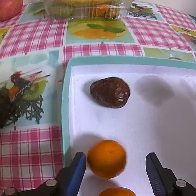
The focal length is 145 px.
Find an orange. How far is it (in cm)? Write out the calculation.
Position in the image: (106, 158)
Edge pixels: (93, 144), (121, 173)
Apparent span = √((121 - 93)² + (173 - 144)²) = 40 px
Real span ≈ 3.3 cm
Distance from the camera = focal length · real span / apparent span = 145 · 3.3 / 40 = 12.0 cm
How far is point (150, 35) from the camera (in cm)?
22.7
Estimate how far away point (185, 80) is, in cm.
20.1
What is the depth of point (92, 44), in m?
0.193
